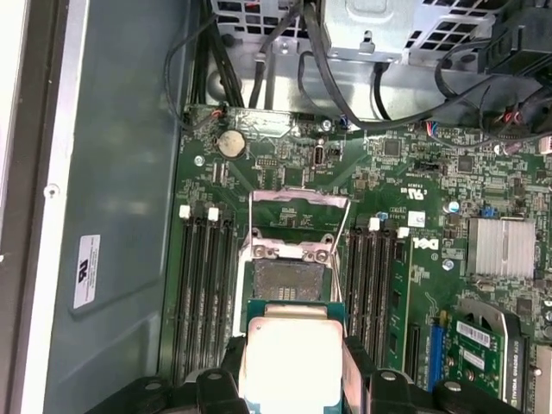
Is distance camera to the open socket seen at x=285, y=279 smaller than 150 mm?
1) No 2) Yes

1

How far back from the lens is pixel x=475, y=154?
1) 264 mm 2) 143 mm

1

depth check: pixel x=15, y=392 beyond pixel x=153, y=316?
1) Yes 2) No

2

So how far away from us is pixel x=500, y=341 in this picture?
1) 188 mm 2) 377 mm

1

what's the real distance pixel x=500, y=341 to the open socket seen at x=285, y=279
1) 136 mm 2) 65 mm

1

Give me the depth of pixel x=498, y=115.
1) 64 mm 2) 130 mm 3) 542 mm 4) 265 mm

4

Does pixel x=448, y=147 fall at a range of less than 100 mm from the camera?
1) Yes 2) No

2

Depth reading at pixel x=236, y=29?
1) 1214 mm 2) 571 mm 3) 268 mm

3

